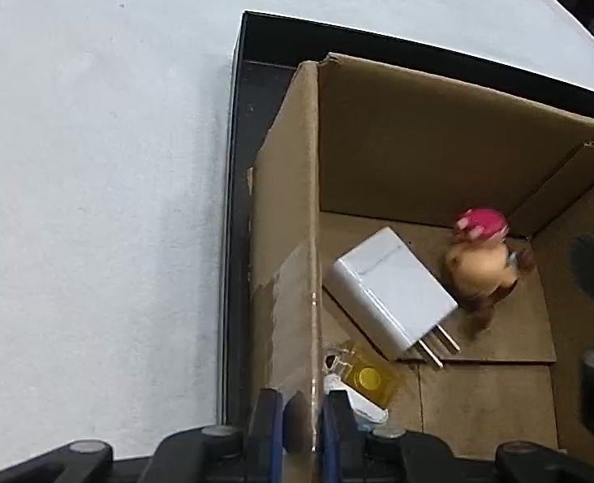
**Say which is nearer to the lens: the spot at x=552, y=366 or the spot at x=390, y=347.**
Pretty sure it's the spot at x=390, y=347.

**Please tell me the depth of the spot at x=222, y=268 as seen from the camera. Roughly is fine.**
About 24 cm.

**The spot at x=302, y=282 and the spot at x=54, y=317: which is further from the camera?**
The spot at x=54, y=317.

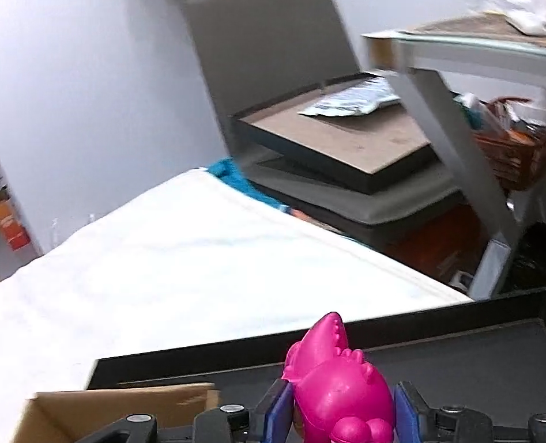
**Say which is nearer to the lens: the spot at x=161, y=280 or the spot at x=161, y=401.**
Pretty sure it's the spot at x=161, y=401.

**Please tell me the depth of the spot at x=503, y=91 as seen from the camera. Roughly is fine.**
About 71 cm.

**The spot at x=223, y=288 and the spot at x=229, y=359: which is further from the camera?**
The spot at x=223, y=288.

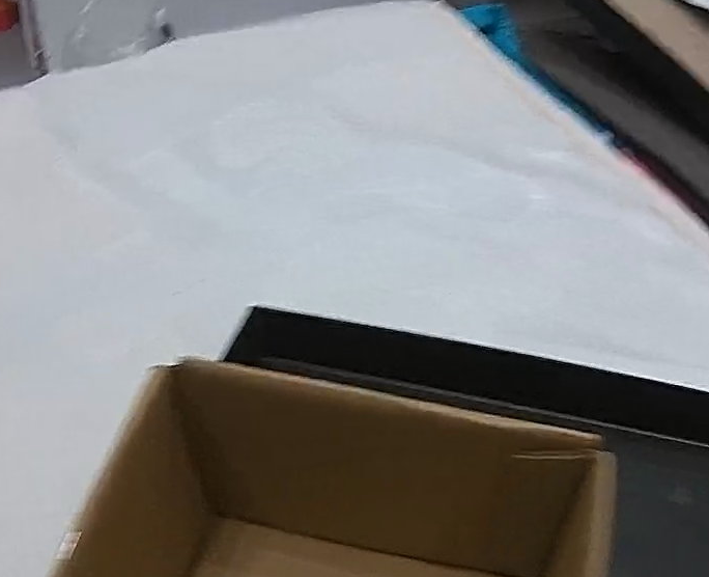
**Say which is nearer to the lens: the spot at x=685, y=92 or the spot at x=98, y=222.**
Pretty sure it's the spot at x=98, y=222.

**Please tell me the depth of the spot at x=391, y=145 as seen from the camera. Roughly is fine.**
About 53 cm.

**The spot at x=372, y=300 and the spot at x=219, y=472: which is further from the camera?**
The spot at x=372, y=300.

